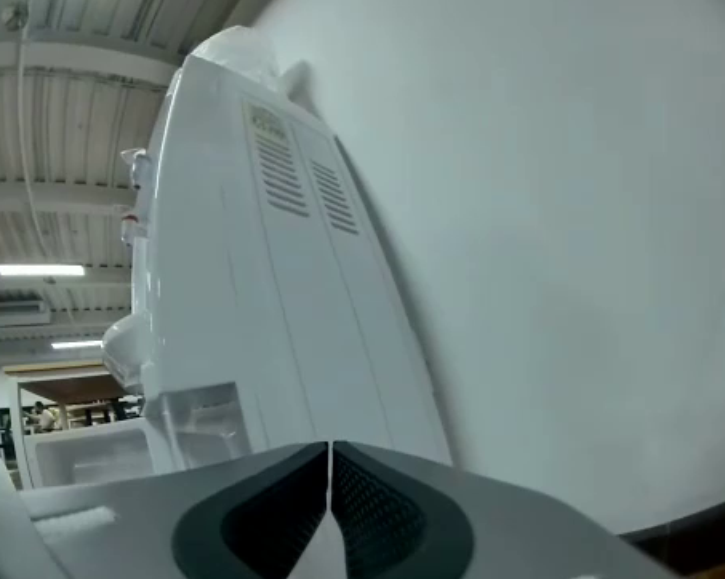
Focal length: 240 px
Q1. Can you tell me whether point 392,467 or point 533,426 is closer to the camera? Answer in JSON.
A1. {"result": "point 392,467"}

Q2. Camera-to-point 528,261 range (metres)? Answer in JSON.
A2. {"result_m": 0.245}

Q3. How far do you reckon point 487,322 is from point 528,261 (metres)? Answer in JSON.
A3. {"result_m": 0.081}

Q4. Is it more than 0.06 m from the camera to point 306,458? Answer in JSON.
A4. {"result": true}

